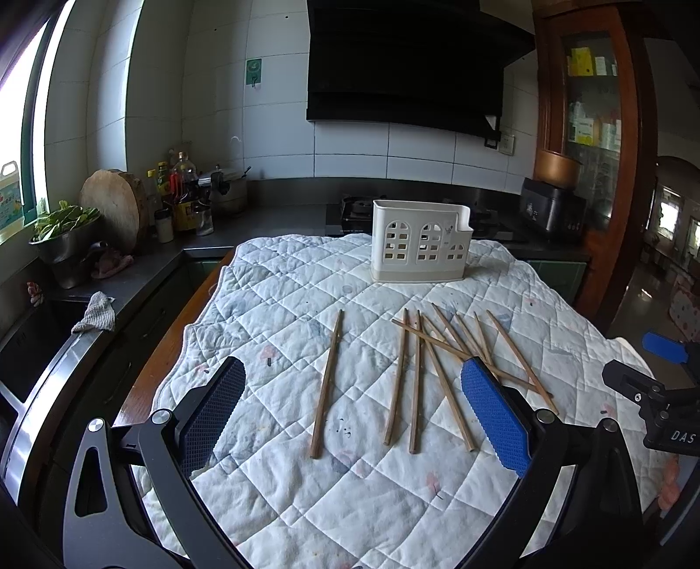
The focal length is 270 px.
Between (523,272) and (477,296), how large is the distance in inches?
8.29

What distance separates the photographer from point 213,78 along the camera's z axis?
846 mm

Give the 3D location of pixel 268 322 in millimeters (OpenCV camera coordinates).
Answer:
(-126, 58, 386)

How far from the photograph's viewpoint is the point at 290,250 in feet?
2.060

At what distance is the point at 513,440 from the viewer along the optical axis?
61 millimetres

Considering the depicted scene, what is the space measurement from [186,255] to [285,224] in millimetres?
351

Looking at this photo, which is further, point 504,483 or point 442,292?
point 442,292

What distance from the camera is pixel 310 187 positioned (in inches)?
44.87

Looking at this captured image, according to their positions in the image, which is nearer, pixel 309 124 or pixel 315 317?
pixel 315 317

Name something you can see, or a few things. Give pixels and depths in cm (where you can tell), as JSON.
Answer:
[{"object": "round chopping board", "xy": [116, 210]}, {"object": "cream utensil holder", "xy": [420, 241], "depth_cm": 47.0}, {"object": "white quilted cloth", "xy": [306, 280], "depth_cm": 50.2}]

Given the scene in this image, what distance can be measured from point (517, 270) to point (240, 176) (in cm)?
101.7

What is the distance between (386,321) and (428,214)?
198 millimetres

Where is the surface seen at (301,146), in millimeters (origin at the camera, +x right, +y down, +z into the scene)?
(-230, -605, 1071)

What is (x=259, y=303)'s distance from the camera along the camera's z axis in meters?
0.431

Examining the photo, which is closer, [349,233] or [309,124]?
[349,233]

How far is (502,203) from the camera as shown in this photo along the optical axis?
122.4cm

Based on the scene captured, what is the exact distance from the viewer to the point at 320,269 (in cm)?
54.3

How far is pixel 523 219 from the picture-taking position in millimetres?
1008
